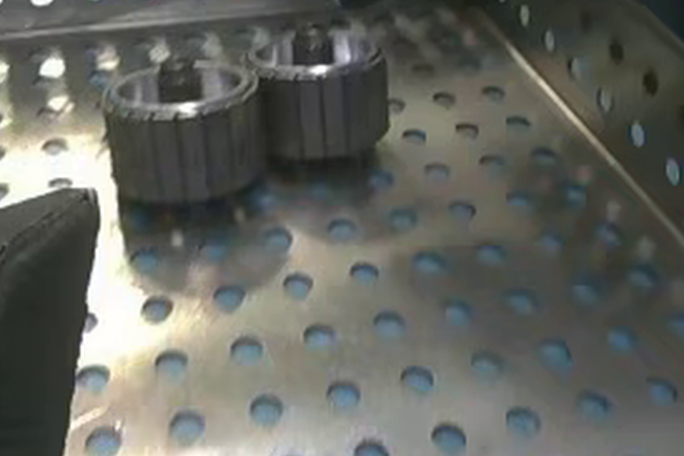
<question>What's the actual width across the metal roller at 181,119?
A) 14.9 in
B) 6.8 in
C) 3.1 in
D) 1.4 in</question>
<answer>D)</answer>
